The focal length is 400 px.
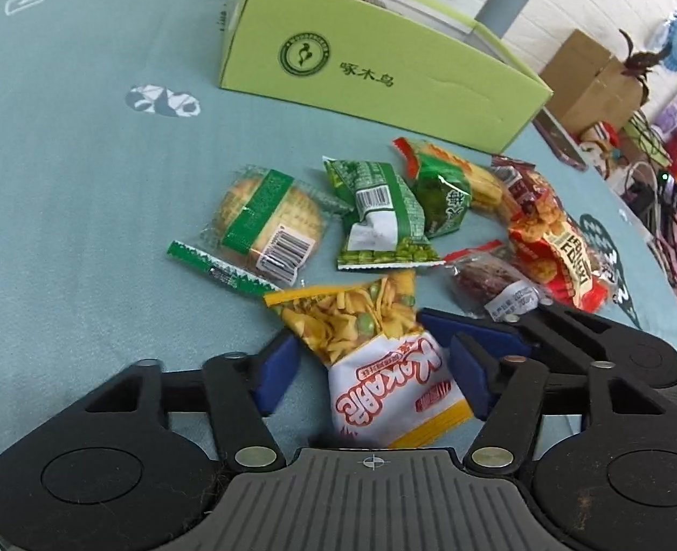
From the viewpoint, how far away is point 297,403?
158 mm

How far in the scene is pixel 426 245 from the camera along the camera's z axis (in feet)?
0.706

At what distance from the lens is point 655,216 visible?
2.294 feet

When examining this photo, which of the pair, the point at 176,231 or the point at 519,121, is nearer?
the point at 176,231

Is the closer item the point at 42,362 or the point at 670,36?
the point at 42,362

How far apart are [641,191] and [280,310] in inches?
36.15

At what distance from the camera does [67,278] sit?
14.3cm

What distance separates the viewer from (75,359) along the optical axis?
128 millimetres

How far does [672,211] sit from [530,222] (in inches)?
38.31

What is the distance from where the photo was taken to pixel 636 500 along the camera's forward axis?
42 millimetres

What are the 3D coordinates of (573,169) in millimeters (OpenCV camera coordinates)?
(333, -148, 486)

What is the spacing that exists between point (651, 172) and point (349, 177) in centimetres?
89.1

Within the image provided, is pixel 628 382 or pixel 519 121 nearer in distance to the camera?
pixel 628 382

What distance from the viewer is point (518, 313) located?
20.1 cm

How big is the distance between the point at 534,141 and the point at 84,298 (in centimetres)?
53.1

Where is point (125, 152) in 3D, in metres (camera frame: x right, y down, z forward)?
(-0.118, -0.064, 0.191)

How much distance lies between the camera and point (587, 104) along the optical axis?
31.19 inches

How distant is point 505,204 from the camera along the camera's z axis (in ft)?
0.936

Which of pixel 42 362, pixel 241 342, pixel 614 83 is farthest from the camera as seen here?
pixel 614 83

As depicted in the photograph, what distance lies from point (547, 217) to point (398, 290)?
18.3 centimetres

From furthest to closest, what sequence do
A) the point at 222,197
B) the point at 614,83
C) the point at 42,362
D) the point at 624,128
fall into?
1. the point at 624,128
2. the point at 614,83
3. the point at 222,197
4. the point at 42,362

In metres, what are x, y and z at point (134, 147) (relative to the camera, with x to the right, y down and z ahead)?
(-0.115, -0.068, 0.195)

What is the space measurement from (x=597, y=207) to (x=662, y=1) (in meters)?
0.917
